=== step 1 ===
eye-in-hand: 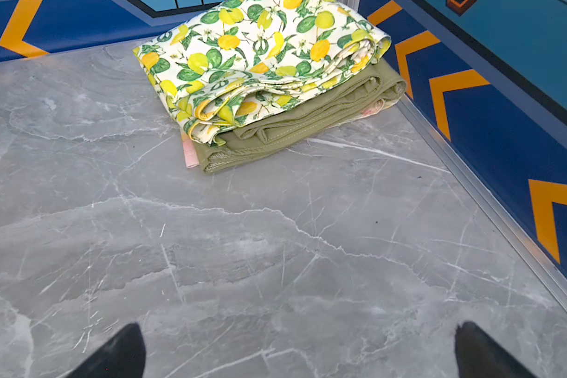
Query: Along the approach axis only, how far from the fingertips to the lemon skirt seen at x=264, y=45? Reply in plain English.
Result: Only counting the approach direction, the lemon skirt seen at x=264, y=45 is forward of the fingertip plane by 0.299 meters.
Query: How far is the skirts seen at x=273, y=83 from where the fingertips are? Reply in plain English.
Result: Distance from the fingertips to the skirts seen at x=273, y=83: 0.232 meters.
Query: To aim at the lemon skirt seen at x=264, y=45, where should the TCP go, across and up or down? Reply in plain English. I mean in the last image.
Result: The gripper is lined up with the lemon skirt seen at x=264, y=45 once it moves 0.033 meters to the left and 0.039 meters up.
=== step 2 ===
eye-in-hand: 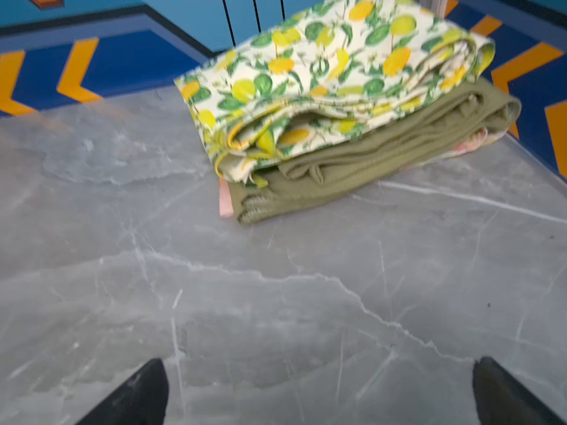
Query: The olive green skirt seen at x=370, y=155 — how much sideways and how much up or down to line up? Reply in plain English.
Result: The in-plane displacement between the gripper axis and the olive green skirt seen at x=370, y=155 amounts to 0.040 meters to the right and 0.011 meters up.
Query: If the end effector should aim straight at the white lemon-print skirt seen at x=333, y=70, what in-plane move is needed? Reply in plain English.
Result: For the TCP to aim directly at the white lemon-print skirt seen at x=333, y=70, the required in-plane correction is 0.015 meters to the right and 0.060 meters up.
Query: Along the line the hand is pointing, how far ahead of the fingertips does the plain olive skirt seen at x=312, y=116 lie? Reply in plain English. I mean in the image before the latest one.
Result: For the fingertips to be even with the plain olive skirt seen at x=312, y=116, the arm must advance 0.237 meters.
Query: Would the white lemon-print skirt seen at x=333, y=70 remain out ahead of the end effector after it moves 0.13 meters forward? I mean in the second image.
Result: Yes
